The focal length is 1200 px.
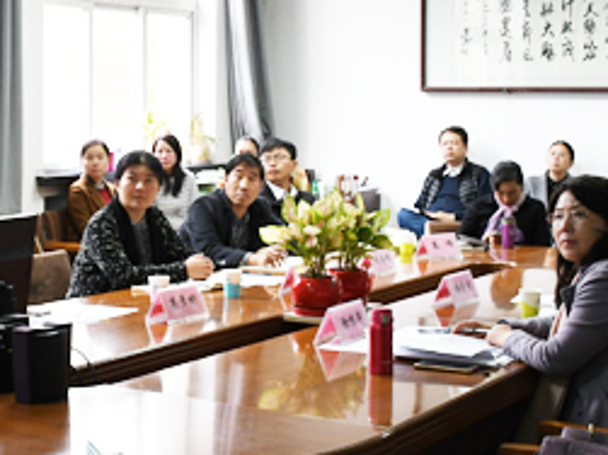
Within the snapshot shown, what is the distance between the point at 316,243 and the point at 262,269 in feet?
3.11

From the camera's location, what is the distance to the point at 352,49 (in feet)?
30.5

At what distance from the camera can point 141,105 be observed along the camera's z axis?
8708 millimetres

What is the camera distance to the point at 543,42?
8.67m

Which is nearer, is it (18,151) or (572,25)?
(18,151)

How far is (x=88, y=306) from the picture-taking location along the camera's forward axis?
4082 mm

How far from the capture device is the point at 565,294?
358 cm

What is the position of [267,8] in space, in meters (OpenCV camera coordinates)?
(-0.28, -1.75, 9.54)

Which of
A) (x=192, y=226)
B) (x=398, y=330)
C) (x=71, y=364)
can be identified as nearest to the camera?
(x=71, y=364)

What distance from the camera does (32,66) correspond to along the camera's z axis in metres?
7.22

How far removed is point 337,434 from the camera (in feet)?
8.58

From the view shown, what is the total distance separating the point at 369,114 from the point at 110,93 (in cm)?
207

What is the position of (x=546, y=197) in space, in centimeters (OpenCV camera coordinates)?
(162, -21, 842)

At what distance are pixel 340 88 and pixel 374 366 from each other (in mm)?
6295

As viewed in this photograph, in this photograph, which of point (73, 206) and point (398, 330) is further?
point (73, 206)

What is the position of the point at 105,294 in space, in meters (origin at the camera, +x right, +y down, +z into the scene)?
(-0.73, 0.25, 4.40)

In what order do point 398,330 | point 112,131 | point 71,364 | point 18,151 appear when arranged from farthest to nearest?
1. point 112,131
2. point 18,151
3. point 398,330
4. point 71,364

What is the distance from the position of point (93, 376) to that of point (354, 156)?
6.33 meters

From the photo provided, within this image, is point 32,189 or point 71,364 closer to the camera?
point 71,364

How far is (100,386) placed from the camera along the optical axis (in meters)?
2.96

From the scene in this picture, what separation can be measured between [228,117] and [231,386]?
20.9 ft

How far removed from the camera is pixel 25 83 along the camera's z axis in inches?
282

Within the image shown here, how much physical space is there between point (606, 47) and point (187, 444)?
667cm
